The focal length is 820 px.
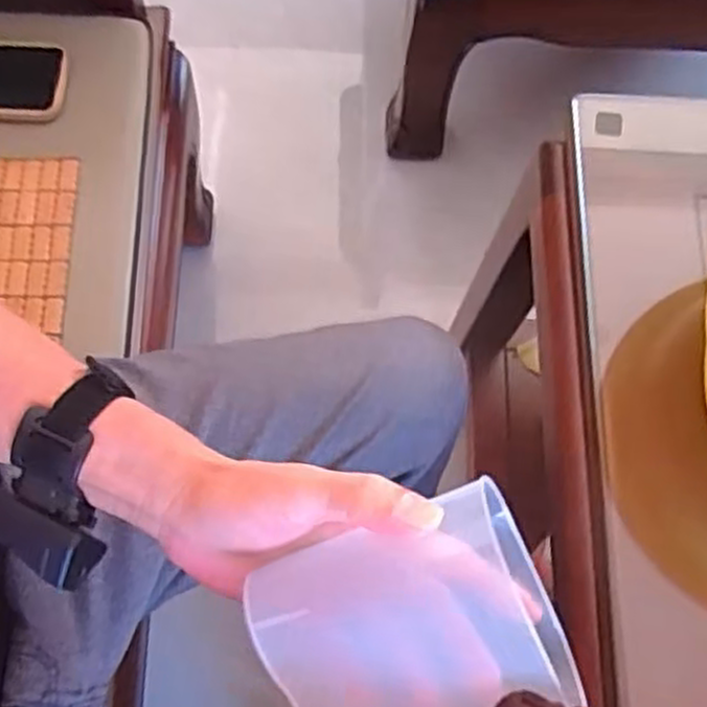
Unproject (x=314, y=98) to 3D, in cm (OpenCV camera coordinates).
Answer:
(-6.4, -39.1, 132.5)

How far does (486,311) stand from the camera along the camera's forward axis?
92.3cm

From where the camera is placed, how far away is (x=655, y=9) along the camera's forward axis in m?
1.008

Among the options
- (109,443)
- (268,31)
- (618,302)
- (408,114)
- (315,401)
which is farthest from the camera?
(268,31)

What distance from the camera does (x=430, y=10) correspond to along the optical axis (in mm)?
1005

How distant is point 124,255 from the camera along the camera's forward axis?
2.340 ft

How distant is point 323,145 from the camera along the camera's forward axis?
1.305m

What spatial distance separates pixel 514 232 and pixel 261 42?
0.734 m

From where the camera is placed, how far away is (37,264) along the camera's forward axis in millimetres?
683

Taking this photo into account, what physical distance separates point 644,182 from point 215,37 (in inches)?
34.02

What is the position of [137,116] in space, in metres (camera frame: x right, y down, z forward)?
(-0.193, -0.210, 0.743)

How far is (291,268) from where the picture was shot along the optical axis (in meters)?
1.199

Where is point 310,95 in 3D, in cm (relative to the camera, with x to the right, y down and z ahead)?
(-7.1, -39.6, 132.5)

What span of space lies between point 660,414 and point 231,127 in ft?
2.887

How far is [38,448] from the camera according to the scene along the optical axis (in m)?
0.374

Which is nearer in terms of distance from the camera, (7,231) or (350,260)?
(7,231)

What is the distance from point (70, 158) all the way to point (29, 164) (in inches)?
1.40

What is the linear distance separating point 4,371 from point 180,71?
0.645 meters

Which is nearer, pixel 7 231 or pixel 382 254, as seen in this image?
pixel 7 231

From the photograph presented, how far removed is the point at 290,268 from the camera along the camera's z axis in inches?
47.18

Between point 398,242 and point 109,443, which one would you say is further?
point 398,242

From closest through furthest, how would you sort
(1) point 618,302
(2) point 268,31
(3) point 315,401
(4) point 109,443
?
(4) point 109,443 → (3) point 315,401 → (1) point 618,302 → (2) point 268,31

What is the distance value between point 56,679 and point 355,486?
0.832 ft
